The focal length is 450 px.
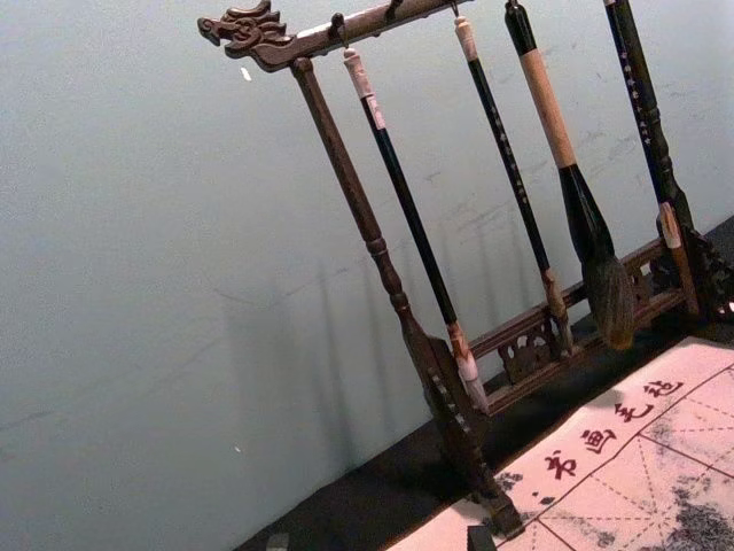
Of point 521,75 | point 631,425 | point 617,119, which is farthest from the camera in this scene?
point 617,119

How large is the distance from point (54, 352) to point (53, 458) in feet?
0.234

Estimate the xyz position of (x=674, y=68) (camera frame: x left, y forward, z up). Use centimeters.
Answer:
(-32.9, 48.1, 21.5)

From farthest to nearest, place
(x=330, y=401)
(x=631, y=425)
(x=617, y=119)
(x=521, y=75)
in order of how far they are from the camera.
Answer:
(x=617, y=119) → (x=521, y=75) → (x=330, y=401) → (x=631, y=425)

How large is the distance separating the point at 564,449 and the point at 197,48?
34.3 cm

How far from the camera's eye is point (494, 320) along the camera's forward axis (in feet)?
1.313

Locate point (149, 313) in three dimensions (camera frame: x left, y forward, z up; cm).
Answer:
(15.1, 30.9, -3.1)

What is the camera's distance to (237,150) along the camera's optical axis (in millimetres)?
321

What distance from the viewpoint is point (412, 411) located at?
37.0 centimetres

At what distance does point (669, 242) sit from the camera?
0.293 metres

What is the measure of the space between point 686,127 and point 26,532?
69.1 cm

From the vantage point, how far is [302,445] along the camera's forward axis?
347mm

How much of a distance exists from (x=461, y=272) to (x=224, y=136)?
8.53 inches

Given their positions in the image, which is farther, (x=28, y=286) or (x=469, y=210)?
(x=469, y=210)

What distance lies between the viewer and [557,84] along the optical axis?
437mm

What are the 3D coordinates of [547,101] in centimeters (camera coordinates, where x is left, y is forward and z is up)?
(-9.9, 24.9, 9.3)

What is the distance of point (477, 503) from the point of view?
246 mm

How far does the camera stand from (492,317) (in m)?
0.400

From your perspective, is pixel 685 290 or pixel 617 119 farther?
pixel 617 119

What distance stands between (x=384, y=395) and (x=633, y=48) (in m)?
0.296

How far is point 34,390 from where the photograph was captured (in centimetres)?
29.1

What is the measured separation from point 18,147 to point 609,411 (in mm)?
391
